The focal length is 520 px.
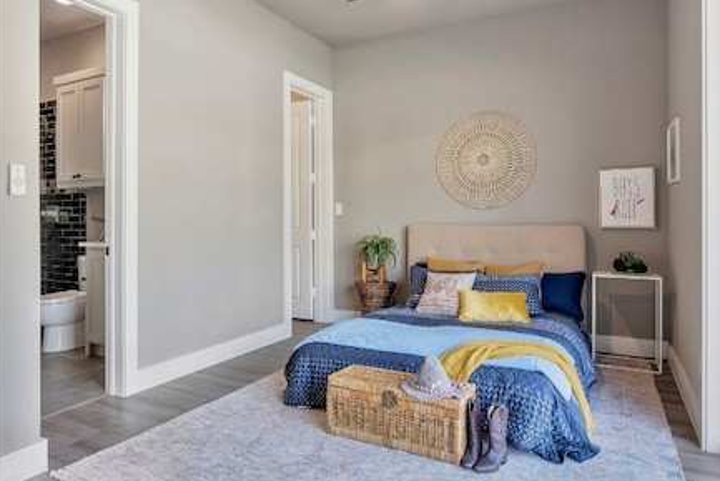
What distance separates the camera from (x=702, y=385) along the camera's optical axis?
2.57 metres

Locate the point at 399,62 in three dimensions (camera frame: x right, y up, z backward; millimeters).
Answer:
(390, 1766, -5148)

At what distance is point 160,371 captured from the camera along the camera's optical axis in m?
3.45

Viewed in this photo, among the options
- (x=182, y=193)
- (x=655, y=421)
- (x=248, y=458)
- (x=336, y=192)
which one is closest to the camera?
(x=248, y=458)

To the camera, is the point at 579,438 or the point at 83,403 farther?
the point at 83,403

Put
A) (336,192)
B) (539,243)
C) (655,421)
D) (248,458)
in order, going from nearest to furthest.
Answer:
(248,458), (655,421), (539,243), (336,192)

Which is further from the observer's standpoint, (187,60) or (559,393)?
(187,60)

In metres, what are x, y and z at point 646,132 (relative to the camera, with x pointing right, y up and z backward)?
(2.28, 0.87, -4.26)

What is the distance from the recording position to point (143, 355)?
3355mm

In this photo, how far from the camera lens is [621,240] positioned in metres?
4.36

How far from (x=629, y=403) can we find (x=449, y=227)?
214cm

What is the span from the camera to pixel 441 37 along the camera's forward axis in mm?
4958

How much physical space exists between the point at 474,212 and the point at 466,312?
1.37 meters

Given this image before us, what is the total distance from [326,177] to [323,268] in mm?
958

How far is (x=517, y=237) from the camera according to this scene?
458 centimetres

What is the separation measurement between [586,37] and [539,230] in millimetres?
1670

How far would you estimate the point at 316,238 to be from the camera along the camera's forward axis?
18.2ft

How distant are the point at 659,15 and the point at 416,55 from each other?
6.63 feet

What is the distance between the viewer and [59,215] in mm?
5152

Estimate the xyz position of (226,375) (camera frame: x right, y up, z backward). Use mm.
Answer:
(-940, -943, -3682)

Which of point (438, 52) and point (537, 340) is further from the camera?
point (438, 52)

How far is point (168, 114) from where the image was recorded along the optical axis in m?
3.51

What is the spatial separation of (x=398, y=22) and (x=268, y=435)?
378cm
